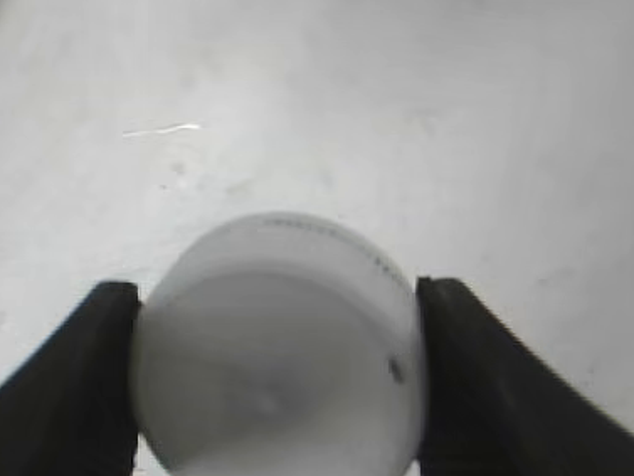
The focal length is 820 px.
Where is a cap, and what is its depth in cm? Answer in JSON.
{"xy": [278, 369], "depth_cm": 9.6}
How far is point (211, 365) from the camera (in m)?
0.097
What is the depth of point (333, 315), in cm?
9.3
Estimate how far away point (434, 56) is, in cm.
20.9
